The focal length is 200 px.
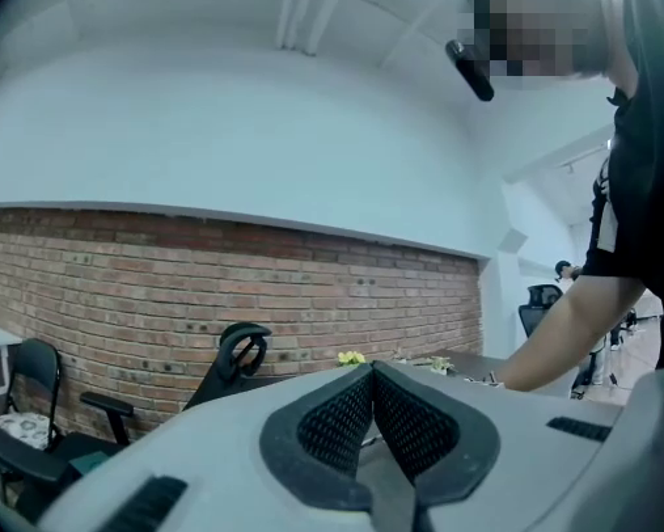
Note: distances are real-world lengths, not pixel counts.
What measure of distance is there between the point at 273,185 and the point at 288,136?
0.945 feet

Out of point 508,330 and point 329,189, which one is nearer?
point 329,189

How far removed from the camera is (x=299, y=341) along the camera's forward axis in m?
0.866

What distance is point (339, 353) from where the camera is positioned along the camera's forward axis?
0.913m

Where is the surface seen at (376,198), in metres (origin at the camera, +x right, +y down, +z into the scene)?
(0.225, -0.351, 0.969)

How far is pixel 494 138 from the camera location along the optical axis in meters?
1.252

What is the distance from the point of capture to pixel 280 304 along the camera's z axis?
34.31 inches

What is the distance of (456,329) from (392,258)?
71.8 cm

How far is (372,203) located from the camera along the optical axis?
0.956m

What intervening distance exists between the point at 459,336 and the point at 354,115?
1.626m

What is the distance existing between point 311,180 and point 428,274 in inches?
35.57

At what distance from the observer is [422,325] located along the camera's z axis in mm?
1090

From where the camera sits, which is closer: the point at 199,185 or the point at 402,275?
the point at 199,185

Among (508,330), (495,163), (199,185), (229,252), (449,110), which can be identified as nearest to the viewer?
(199,185)

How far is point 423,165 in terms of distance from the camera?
1.151 metres

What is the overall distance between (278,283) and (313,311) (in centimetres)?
20.4

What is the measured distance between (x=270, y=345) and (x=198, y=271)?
43.8 centimetres

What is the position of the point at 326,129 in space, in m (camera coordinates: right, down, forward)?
(-0.046, -0.733, 0.940)

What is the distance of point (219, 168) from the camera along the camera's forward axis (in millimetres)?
740

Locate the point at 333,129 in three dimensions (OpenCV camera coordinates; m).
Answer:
(-0.012, -0.746, 0.954)

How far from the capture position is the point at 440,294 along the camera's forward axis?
1179 millimetres

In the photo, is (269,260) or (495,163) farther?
(495,163)

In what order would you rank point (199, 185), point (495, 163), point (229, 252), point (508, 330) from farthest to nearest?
point (495, 163), point (508, 330), point (229, 252), point (199, 185)
